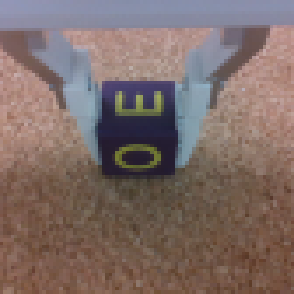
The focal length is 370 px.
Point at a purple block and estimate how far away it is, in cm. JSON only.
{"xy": [138, 131], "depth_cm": 16.5}
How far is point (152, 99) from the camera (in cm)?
17.2
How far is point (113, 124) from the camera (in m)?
0.166
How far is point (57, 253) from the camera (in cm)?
15.7
